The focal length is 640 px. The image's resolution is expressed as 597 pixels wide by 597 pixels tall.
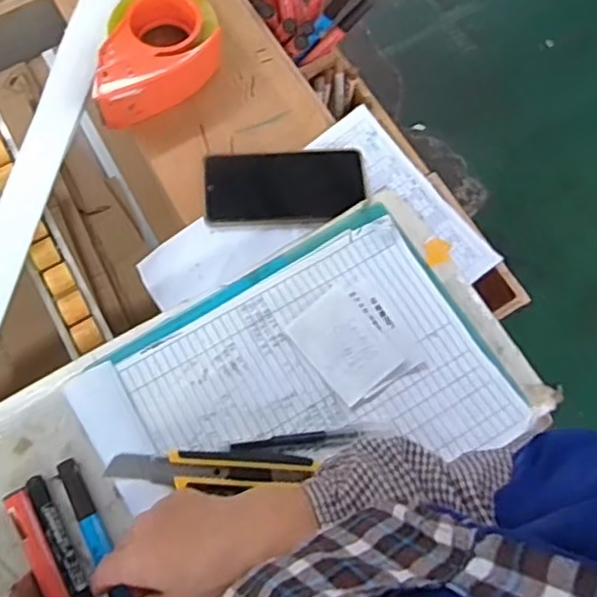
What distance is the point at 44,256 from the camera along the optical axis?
58.7 cm

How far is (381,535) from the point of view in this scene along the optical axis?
0.34 metres

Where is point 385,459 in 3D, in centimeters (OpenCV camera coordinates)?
(5.1, 9.9, 43.7)

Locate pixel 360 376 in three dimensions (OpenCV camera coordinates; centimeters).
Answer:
(4.7, 6.2, 55.8)

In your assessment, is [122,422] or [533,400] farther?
[533,400]

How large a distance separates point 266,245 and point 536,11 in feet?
4.80

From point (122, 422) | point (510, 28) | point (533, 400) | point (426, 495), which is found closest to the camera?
point (426, 495)

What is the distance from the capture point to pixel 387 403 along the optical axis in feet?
1.83

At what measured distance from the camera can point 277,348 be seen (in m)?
0.56

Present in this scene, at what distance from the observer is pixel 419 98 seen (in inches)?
64.92

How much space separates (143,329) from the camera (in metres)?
0.56

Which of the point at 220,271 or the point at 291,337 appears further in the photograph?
the point at 220,271

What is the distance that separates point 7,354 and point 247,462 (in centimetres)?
71.6

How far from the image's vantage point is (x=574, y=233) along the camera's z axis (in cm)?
166.1

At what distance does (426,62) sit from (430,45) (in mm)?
51

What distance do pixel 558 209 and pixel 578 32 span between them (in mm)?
489

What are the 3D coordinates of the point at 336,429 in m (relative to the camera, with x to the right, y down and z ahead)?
(0.027, 0.103, 0.550)

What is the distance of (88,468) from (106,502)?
0.099 ft

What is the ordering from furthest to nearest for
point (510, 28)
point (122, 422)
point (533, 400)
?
point (510, 28)
point (533, 400)
point (122, 422)

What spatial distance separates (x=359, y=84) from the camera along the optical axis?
77.9 centimetres

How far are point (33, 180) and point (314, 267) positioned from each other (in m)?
0.28

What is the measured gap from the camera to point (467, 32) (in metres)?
1.71

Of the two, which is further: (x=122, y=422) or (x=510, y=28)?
(x=510, y=28)
